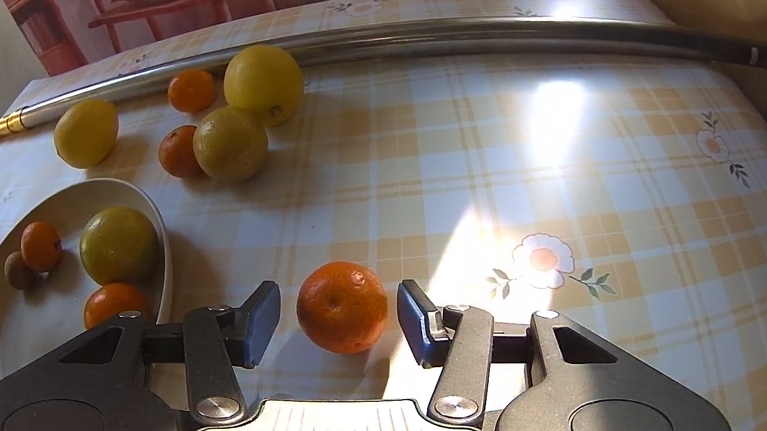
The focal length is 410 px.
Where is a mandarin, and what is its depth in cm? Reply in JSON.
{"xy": [341, 305], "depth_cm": 13.0}
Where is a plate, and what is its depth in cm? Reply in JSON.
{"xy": [161, 243], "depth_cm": 20.8}
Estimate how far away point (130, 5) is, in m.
0.71
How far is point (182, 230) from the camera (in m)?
0.24
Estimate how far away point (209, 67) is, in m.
0.32
